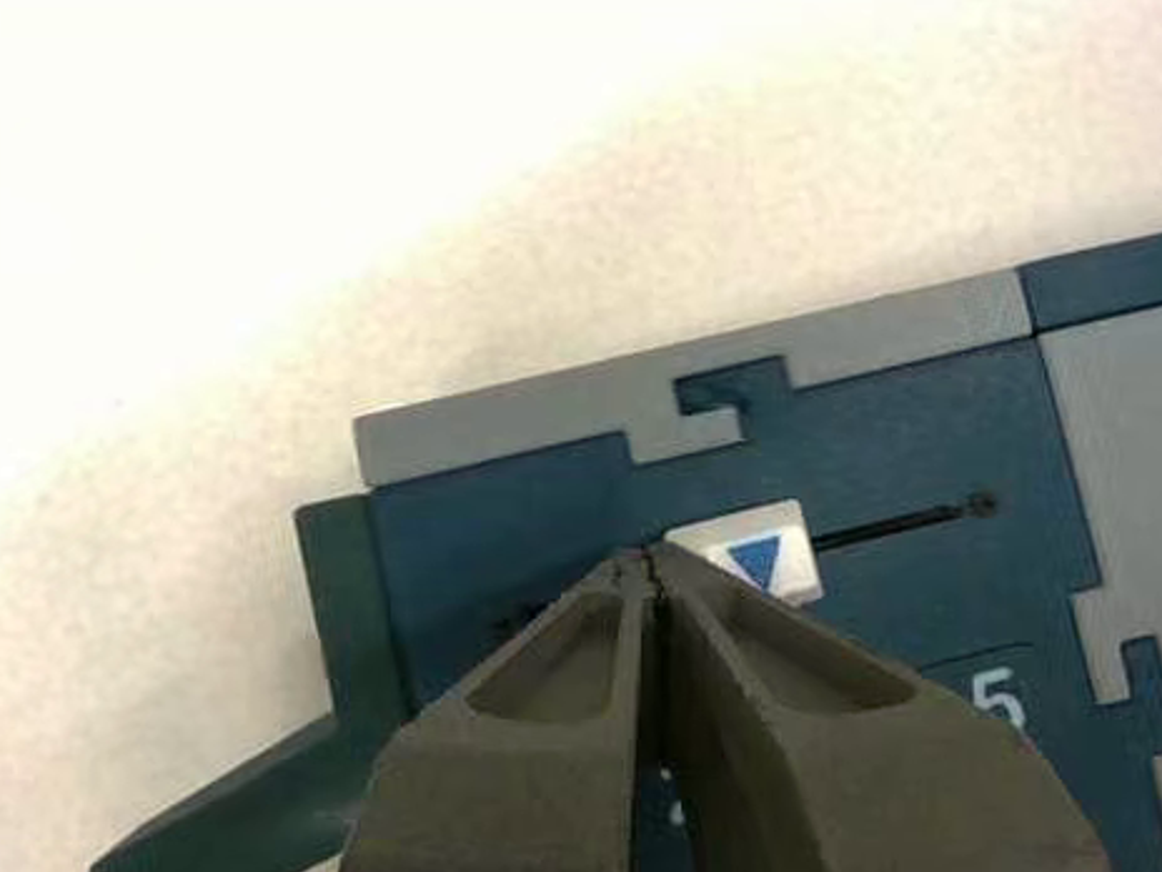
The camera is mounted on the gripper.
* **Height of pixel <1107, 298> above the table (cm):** 9
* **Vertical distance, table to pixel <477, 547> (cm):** 9
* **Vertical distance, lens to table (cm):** 24
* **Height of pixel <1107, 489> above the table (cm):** 9
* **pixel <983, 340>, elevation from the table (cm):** 9
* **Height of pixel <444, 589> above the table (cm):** 9
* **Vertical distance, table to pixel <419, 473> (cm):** 9
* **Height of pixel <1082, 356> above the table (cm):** 9
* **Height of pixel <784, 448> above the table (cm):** 9
